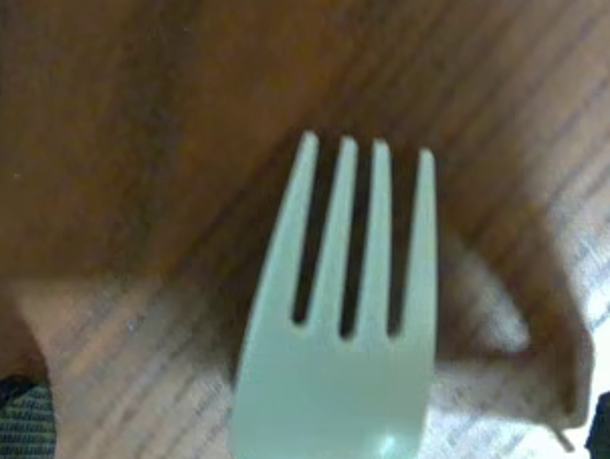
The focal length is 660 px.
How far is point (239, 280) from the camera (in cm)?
9.0
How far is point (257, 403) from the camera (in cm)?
8.5
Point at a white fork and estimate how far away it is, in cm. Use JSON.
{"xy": [332, 391], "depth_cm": 8.5}
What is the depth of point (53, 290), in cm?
9.0
